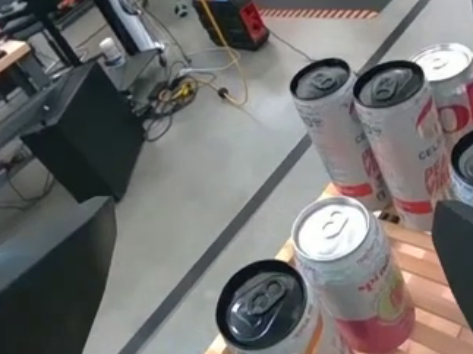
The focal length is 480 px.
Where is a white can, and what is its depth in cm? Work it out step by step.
Location: (396, 107)
Endpoints: (377, 158), (441, 132)
Size in the image = sqrt((441 - 377)^2 + (158 - 132)^2) = 69 px
Real size: about 5.1 cm
Depth = focal length * real size / size in the image = 480 * 5.1 / 69 = 35.5 cm
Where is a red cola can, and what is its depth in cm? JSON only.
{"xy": [454, 73], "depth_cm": 38.2}
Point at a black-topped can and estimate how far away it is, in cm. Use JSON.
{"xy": [276, 324], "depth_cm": 24.7}
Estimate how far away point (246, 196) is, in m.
2.141
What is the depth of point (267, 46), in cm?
314.6
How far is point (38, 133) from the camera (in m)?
2.248
